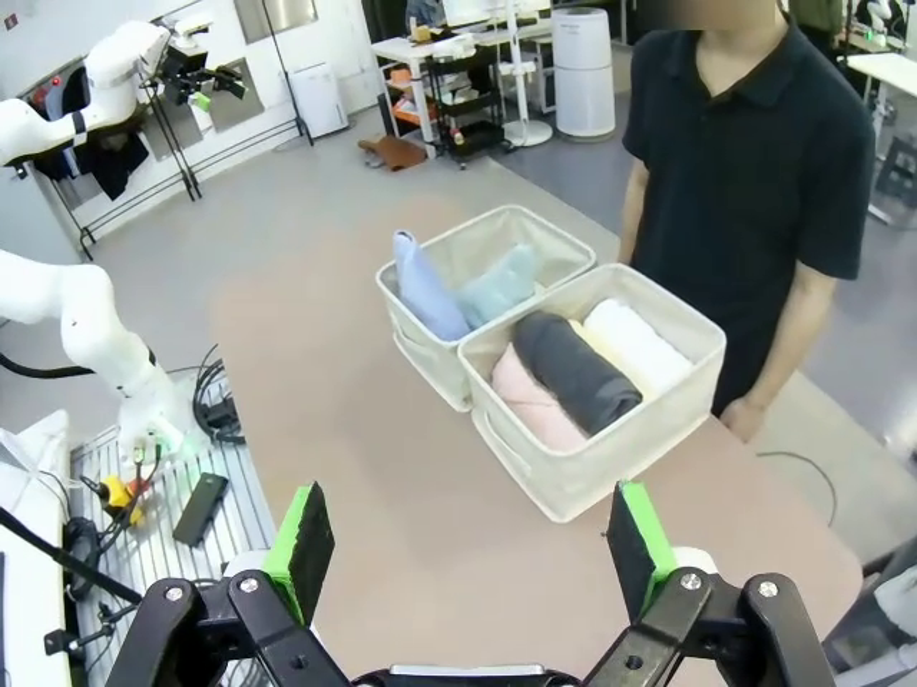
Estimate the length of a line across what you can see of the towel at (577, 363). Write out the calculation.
Real span ≈ 7.1 cm
Edges: (550, 390), (592, 349)
Span in the image = sqrt((592 - 550)^2 + (390 - 349)^2) = 59 px
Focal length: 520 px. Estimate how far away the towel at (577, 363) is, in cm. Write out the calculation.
Distance from the camera = focal length * real span / span in the image = 520 * 7.1 / 59 = 62.6 cm
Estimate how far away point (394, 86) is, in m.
3.065
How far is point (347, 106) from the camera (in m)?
4.092
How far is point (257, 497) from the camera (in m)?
0.872
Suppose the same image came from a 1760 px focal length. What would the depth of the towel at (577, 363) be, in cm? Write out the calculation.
Distance from the camera = focal length * real span / span in the image = 1760 * 7.1 / 59 = 211.8 cm
